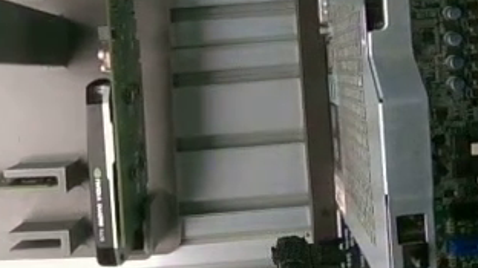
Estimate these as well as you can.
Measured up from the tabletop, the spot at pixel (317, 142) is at 1.5 centimeters.
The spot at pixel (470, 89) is 1.6 centimeters above the tabletop.
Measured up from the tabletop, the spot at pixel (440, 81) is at 1.6 centimeters.
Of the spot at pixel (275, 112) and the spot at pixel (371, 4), the spot at pixel (371, 4) is higher.
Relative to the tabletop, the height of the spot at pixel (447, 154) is 1.6 centimeters.
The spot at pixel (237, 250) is 0.0 centimeters above the tabletop.
